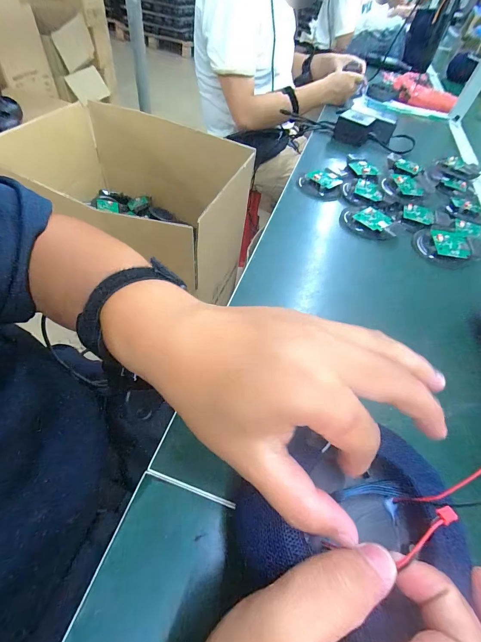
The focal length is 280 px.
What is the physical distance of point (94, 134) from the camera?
0.953m

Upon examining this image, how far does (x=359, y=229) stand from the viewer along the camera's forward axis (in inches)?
19.60

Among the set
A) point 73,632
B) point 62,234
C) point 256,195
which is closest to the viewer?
point 73,632

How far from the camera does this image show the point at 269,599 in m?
0.122

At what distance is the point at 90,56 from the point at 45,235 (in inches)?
104.52

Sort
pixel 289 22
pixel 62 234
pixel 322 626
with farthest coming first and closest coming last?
1. pixel 289 22
2. pixel 62 234
3. pixel 322 626

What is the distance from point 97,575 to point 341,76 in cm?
115.2

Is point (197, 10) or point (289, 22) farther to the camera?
point (289, 22)

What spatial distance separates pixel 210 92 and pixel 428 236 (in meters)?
0.908

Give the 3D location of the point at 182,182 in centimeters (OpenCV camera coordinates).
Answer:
(-19.0, -45.6, 93.0)

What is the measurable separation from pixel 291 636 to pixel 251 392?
9.4 centimetres

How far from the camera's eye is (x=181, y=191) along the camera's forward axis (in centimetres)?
95.7

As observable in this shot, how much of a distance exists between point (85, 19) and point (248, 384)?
2.734 metres

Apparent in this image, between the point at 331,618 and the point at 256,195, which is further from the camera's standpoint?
the point at 256,195

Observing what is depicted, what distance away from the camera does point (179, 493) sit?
233 mm

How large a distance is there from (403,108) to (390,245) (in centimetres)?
76.1

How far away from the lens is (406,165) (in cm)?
64.2

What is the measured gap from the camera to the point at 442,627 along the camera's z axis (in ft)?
0.367

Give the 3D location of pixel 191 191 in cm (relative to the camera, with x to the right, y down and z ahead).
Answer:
(-16.0, -42.6, 93.1)

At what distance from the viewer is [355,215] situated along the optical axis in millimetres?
497

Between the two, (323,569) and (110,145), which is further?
(110,145)

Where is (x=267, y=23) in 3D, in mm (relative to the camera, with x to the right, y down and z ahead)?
(78, -865, 824)

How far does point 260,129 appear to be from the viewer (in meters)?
0.972
